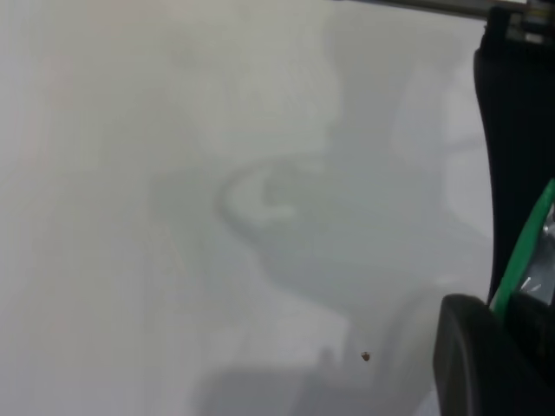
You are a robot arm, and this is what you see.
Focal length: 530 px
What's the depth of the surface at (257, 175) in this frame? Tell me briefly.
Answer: The surface at (257, 175) sits about 322mm away.
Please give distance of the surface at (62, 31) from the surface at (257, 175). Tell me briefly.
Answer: Roughly 165mm.
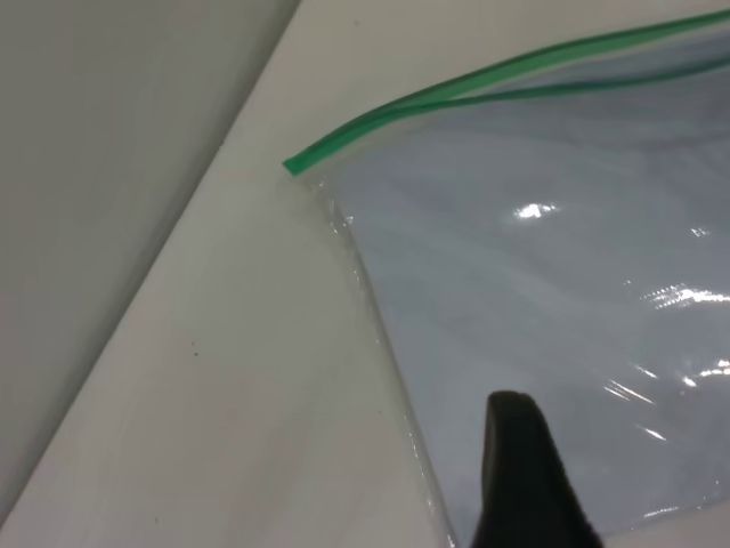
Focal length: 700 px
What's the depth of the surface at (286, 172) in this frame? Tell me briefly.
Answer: The surface at (286, 172) sits about 423mm away.
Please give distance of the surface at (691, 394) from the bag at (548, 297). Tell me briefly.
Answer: Roughly 78mm.
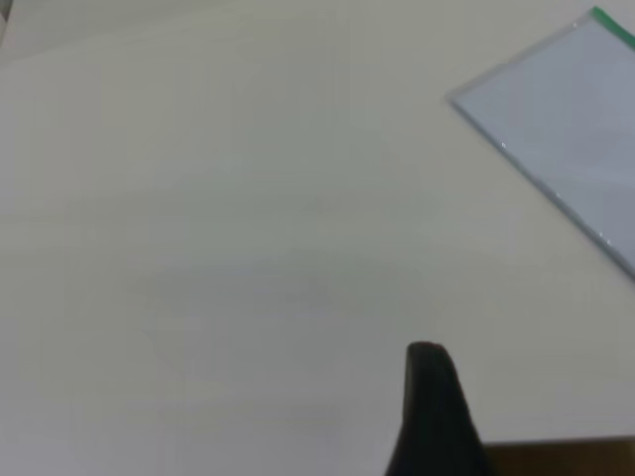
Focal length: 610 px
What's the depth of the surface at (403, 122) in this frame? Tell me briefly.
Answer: The surface at (403, 122) sits about 632mm away.
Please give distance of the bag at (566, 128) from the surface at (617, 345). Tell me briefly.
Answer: Roughly 232mm.
